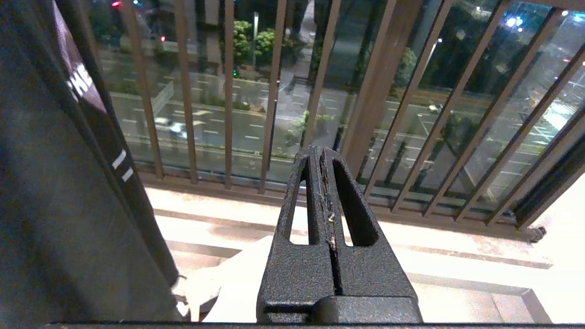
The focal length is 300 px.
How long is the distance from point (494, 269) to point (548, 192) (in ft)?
1.28

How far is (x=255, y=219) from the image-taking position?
108.8cm

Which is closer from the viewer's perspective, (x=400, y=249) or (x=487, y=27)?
(x=487, y=27)

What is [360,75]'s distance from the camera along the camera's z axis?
821mm

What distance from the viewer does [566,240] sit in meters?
1.09

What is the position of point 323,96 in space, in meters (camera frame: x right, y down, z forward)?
(0.083, -0.200, 0.875)

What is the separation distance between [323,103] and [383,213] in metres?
0.50

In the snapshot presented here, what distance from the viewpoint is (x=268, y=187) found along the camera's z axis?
111.9 centimetres

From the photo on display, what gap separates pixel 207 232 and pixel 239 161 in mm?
330

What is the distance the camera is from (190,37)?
2.569ft

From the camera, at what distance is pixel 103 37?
2.625 ft

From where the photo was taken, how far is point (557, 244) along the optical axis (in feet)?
3.65

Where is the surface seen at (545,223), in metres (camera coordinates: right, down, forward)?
(0.965, 0.229, 1.136)

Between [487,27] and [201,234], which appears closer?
[487,27]

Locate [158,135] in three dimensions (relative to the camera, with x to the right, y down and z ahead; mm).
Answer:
(-468, -98, 1009)

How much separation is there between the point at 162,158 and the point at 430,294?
1225 mm

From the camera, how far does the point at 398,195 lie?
42.51 inches

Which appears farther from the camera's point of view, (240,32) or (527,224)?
(527,224)

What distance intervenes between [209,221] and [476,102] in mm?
948

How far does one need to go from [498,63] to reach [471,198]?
485 millimetres

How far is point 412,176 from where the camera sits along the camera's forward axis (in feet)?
3.32
